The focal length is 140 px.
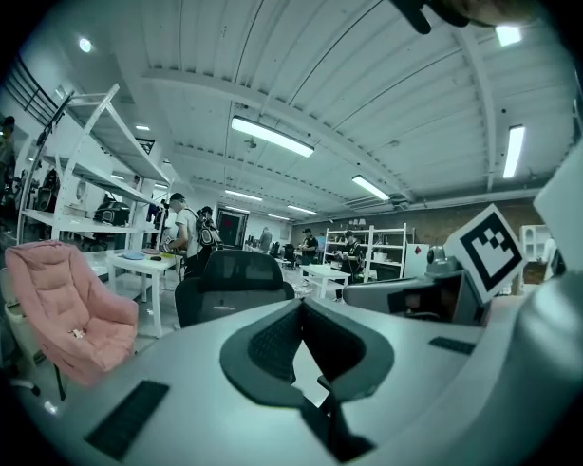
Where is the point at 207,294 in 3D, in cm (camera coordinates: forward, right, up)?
(51.9, -34.3, -25.3)

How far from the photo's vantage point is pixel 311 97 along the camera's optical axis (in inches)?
53.25

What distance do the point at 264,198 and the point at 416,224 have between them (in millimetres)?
4670

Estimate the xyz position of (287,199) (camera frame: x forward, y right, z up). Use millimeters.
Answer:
(4874, -151, 1150)

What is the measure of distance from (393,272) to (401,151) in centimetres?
221.3

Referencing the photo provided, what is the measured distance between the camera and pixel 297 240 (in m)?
4.915

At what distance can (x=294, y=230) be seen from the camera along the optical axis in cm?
509.1

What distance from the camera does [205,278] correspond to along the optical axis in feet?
1.607

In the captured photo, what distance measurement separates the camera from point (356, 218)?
4.579 m

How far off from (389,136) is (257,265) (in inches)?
98.70

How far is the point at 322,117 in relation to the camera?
1.647 meters

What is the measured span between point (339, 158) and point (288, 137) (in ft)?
4.234

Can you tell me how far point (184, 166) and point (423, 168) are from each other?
19.224 feet

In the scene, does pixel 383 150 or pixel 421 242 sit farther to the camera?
pixel 421 242

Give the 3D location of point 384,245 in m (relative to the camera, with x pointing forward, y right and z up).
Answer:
(3.424, 2.467, -0.346)

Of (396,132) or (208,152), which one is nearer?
(396,132)

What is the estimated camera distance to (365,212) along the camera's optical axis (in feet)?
14.534

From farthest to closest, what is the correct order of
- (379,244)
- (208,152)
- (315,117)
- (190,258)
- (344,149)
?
(379,244) → (208,152) → (344,149) → (315,117) → (190,258)

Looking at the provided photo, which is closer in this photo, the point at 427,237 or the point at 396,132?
the point at 396,132

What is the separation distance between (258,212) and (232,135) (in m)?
2.947

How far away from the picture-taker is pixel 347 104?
4.444 ft

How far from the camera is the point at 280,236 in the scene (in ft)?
17.748

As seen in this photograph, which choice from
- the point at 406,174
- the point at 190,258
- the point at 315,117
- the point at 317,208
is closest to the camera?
the point at 190,258
